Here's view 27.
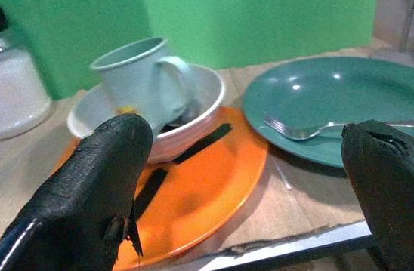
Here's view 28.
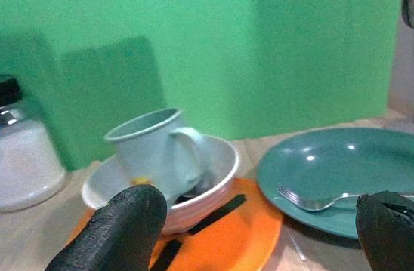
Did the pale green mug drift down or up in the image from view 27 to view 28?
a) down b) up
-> a)
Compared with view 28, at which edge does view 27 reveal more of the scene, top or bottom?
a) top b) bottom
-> b)
